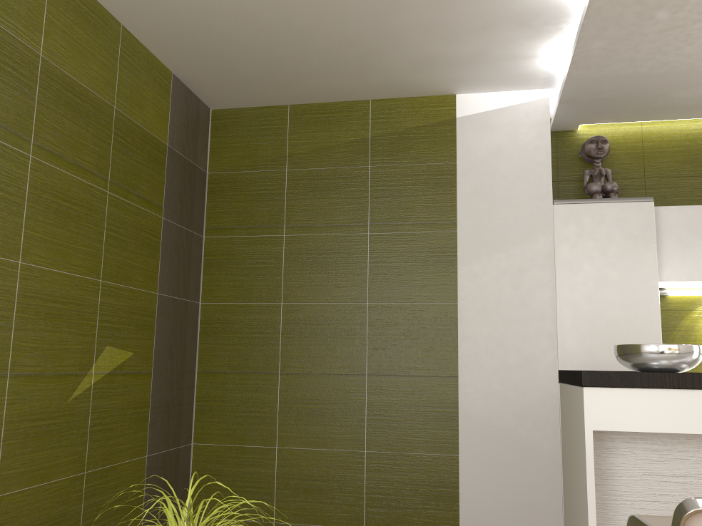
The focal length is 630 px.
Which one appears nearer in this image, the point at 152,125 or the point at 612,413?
the point at 612,413

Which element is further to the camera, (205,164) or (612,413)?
(205,164)

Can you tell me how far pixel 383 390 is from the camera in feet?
11.8

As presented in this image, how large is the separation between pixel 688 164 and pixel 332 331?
7.97 ft

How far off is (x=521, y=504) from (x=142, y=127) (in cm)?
280

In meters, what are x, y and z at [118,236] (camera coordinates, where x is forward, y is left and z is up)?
(3.02, 1.11, 0.12)

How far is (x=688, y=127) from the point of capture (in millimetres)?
3946

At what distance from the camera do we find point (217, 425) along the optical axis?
3750 millimetres

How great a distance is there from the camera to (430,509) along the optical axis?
3.44 metres

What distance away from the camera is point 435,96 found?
12.5 ft

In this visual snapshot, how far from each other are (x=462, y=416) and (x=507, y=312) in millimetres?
629

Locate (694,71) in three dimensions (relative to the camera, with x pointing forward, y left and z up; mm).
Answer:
(3253, -1773, 988)

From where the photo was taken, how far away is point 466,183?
3.69m

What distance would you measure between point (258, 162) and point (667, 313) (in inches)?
105

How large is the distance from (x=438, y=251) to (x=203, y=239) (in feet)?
4.79

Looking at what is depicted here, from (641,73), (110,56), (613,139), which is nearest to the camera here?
(110,56)

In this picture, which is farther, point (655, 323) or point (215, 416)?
point (215, 416)

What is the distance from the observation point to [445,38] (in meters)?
3.14

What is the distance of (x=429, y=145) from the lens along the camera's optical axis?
377 centimetres

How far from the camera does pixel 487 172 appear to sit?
3.68m

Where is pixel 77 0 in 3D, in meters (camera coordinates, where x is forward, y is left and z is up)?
(2.74, 1.18, 1.13)

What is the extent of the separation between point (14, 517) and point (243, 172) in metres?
2.30

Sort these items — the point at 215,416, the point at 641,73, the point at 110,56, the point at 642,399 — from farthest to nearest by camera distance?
the point at 215,416 > the point at 641,73 > the point at 110,56 > the point at 642,399
